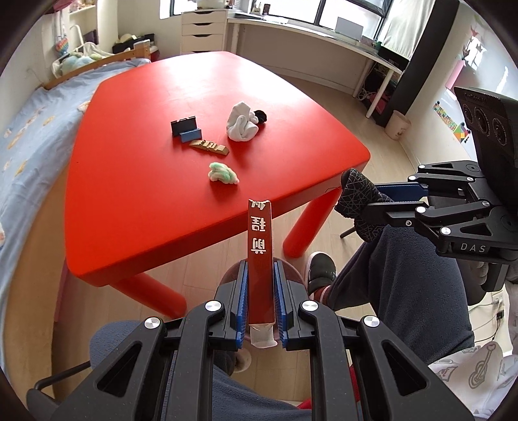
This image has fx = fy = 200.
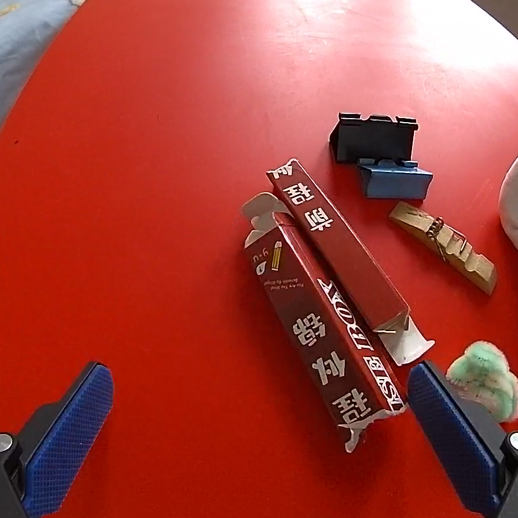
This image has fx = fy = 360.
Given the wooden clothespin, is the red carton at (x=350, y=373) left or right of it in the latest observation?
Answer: left
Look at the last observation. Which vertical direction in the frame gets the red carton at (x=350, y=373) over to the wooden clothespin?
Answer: up
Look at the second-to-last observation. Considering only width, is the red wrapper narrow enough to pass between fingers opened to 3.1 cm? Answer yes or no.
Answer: yes
